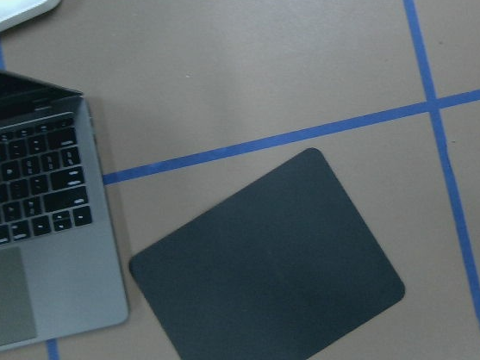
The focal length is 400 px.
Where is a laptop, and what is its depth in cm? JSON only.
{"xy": [57, 273], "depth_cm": 36.0}
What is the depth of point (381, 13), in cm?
37.7
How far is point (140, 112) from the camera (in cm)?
37.6
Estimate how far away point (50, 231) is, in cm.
36.1
